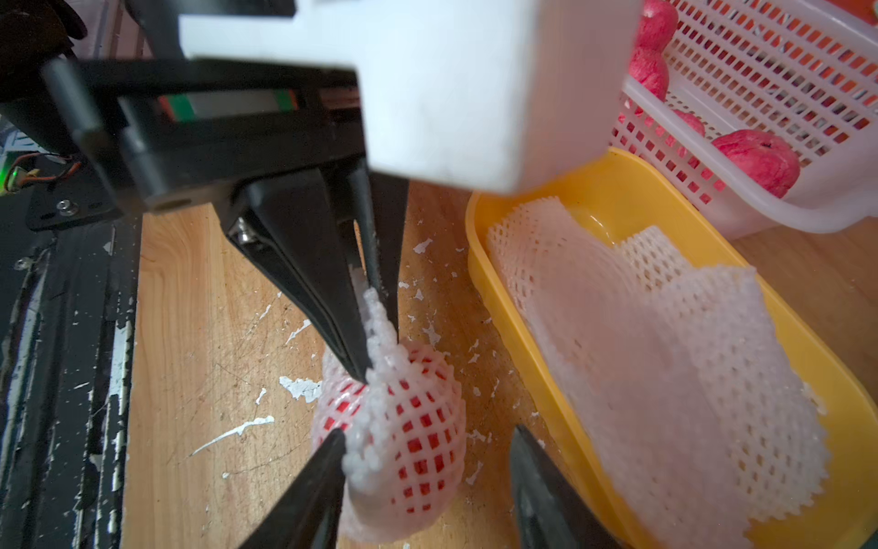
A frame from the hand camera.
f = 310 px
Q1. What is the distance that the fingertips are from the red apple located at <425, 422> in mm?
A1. 12 mm.

